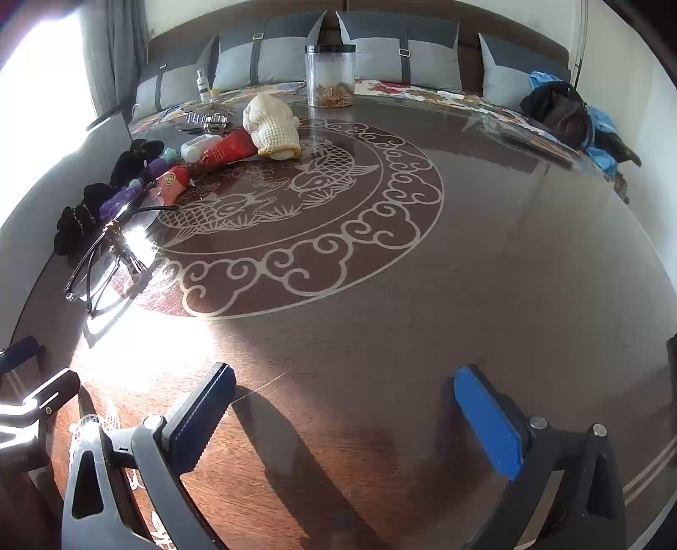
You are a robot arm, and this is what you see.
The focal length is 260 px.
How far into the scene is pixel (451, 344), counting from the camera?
From the viewpoint of this photo, pixel (451, 344) is 122 mm away.

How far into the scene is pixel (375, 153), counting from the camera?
From the viewpoint of this photo, pixel (375, 153) is 241 mm away.

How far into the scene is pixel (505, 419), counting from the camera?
From the viewpoint of this photo, pixel (505, 419) is 65 mm away.

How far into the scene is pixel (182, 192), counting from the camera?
From the viewpoint of this photo, pixel (182, 192) is 211 mm away.

